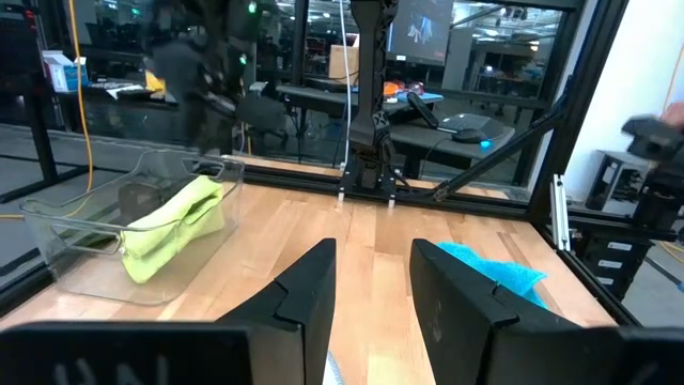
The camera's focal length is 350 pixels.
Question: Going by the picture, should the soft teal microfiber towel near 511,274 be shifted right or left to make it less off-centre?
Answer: left

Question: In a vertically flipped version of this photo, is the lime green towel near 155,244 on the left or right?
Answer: left

